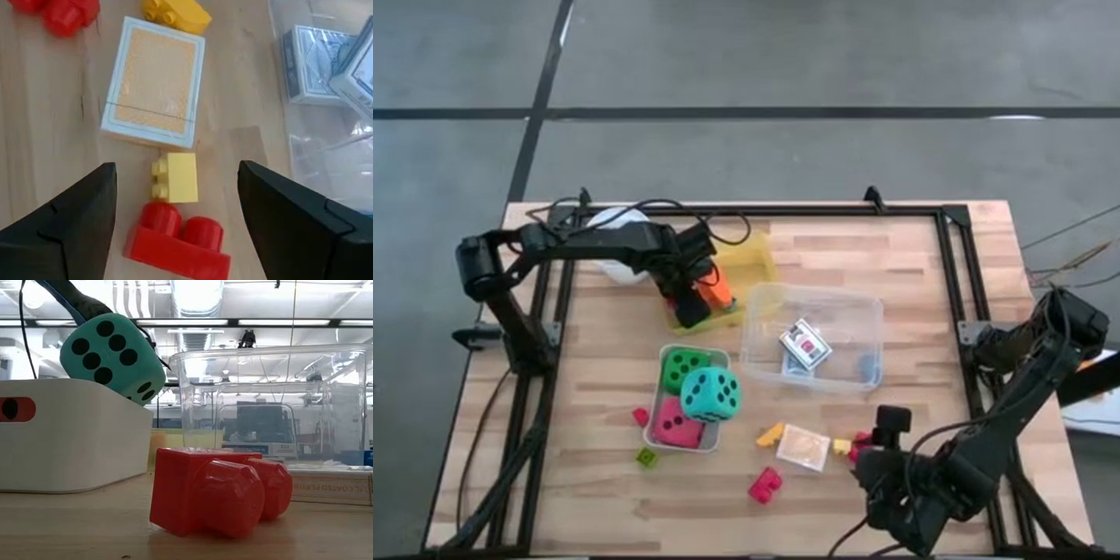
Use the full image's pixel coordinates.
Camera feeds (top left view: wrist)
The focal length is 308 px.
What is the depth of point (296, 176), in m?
0.251
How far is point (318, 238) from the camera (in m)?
0.063
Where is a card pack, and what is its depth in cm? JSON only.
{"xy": [154, 80], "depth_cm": 22.4}
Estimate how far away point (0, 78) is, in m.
0.218
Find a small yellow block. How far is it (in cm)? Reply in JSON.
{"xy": [174, 179], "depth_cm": 19.7}
